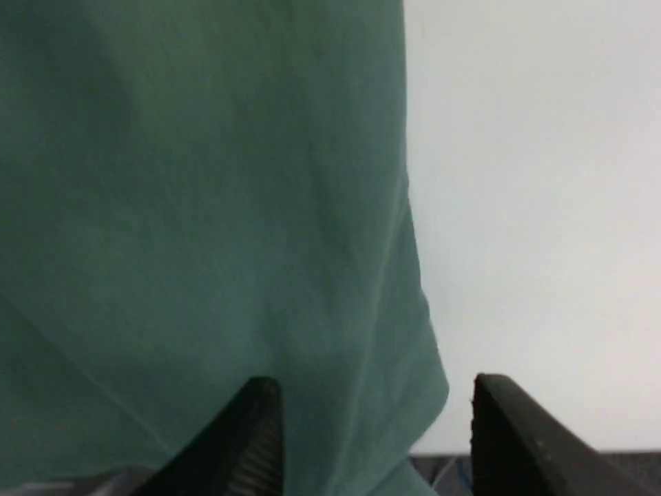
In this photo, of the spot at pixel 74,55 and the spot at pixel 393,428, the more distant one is the spot at pixel 393,428.
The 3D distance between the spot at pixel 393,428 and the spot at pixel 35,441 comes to 4 inches.
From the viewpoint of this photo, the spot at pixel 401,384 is 8 inches away.
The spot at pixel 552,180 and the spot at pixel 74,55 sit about 5 inches from each other.
